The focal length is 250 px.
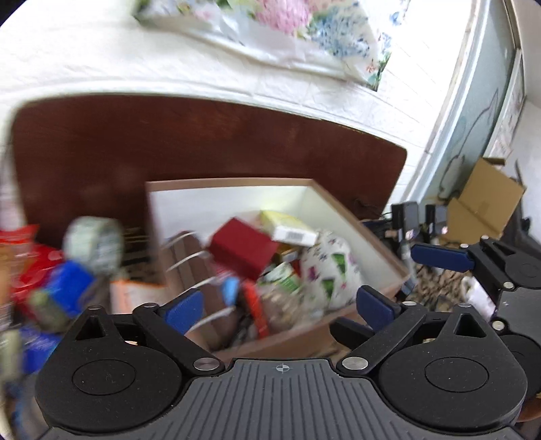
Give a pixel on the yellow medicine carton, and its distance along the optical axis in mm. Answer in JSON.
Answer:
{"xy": [287, 227], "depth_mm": 362}

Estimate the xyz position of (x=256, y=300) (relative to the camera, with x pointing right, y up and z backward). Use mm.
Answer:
(-29, -84, -296)

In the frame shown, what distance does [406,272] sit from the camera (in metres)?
0.325

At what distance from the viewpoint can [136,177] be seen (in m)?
0.303

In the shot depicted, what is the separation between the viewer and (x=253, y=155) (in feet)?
1.273

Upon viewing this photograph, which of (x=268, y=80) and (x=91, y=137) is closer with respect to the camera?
(x=91, y=137)

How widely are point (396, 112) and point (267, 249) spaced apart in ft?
1.654

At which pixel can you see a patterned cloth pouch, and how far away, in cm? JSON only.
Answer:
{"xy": [328, 267], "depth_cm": 34.0}

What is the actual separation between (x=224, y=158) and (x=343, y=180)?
0.926 ft

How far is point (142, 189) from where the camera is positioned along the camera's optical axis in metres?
0.319

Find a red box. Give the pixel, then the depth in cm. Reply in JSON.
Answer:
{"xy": [242, 252], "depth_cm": 31.3}

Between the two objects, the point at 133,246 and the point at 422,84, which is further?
the point at 422,84

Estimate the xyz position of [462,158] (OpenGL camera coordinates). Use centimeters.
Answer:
(89.1, 35.2, -96.9)

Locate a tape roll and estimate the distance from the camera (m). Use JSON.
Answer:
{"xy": [93, 245], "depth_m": 0.245}

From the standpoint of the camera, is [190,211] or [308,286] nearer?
[308,286]

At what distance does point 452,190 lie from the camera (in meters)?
1.109

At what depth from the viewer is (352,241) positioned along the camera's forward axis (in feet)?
1.319

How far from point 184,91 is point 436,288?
639 millimetres

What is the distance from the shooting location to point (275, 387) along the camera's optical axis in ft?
0.168

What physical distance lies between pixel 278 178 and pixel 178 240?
0.681 feet

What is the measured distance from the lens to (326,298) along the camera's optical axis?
32.5cm
